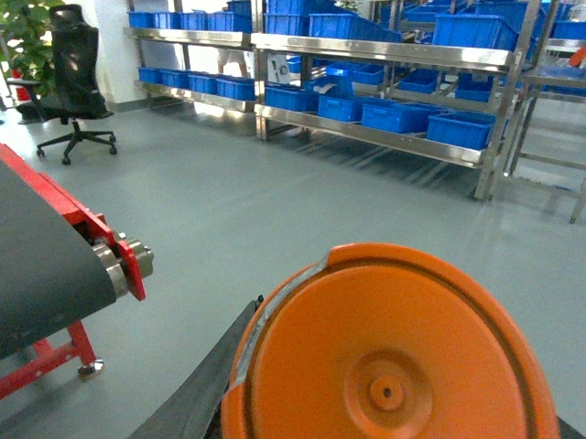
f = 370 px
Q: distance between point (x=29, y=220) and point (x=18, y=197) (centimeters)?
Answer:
approximately 11.1 centimeters
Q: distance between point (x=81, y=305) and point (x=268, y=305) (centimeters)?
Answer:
approximately 50.8 centimeters
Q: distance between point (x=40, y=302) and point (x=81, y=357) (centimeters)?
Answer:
approximately 95.0 centimeters
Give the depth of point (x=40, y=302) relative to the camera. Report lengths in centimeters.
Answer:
approximately 45.1 centimeters
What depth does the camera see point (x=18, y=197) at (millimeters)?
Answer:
approximately 643 millimeters
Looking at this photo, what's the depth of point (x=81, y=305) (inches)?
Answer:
approximately 19.2 inches
